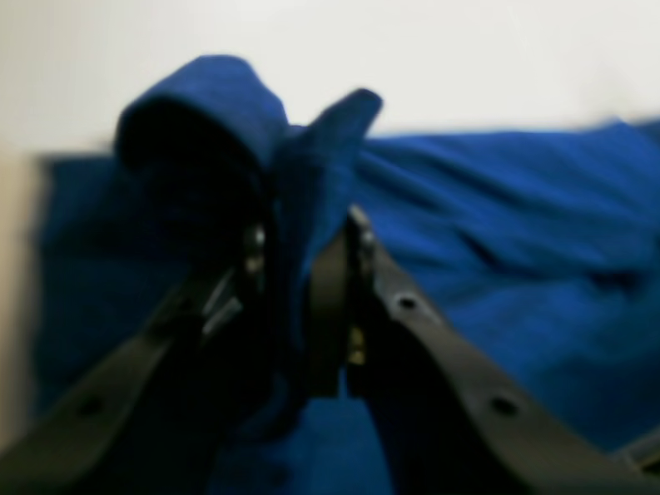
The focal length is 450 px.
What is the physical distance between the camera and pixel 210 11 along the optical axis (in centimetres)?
23.6

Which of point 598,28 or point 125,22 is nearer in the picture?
point 125,22

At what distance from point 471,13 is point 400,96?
0.09m

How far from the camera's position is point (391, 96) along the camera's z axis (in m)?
0.26

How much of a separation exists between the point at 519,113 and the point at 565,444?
0.895ft

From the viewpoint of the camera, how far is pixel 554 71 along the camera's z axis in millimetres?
313

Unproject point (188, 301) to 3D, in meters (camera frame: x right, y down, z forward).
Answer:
(-0.027, 0.010, 0.086)

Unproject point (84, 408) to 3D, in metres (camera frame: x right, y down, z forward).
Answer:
(-0.034, 0.023, 0.061)

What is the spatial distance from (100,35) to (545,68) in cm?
27.1

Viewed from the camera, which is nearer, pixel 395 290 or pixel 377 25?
pixel 395 290

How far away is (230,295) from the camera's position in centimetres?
9.1

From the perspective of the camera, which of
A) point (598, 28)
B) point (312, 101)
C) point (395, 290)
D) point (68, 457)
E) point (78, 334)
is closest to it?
point (68, 457)

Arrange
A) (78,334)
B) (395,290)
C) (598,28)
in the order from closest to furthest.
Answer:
(395,290) → (78,334) → (598,28)

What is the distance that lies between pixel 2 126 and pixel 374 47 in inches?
7.62

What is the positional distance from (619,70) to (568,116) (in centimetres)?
7.2

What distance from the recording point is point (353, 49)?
0.26 m

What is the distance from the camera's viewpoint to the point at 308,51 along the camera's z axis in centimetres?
24.8

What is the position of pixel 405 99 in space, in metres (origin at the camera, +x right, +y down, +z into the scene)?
(0.042, -0.084, 0.262)

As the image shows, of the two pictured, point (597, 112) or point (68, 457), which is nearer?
point (68, 457)

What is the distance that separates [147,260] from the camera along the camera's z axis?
6.80 inches

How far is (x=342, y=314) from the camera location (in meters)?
0.10

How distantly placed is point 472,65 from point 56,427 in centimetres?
29.4

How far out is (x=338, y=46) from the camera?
10.06 inches
